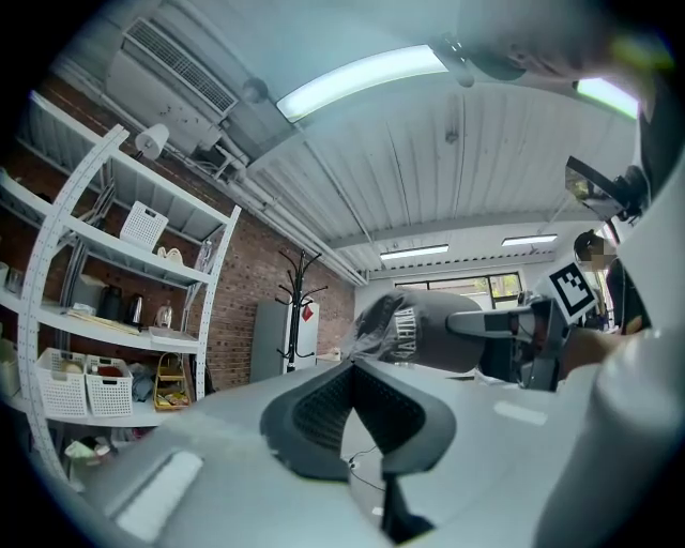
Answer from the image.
In this image, the depth of the spot at x=230, y=183 is roughly 4.3 ft.
The distance from the camera to the cap at x=416, y=328 is 0.6 ft.
Of the spot at x=248, y=333 and the spot at x=319, y=292, the one in front from the camera's view is the spot at x=248, y=333.
The Euclidean distance from the spot at x=404, y=135 to the cap at x=416, y=328 measures 5.9 ft.
